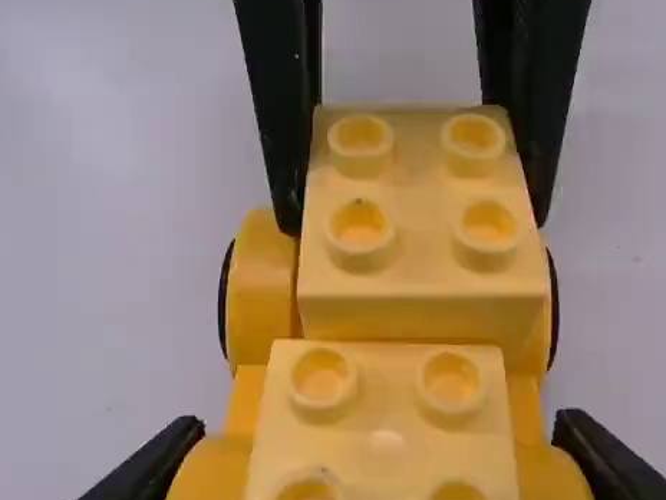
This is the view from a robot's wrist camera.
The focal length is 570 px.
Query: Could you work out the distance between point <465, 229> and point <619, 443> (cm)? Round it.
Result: 4 cm.
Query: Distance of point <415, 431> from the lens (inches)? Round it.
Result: 3 in.
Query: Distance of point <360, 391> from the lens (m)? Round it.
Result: 0.07 m.
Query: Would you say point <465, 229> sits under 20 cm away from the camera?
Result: Yep.
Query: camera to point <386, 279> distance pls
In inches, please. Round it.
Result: 3 in.
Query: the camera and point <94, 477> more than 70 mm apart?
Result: Yep.
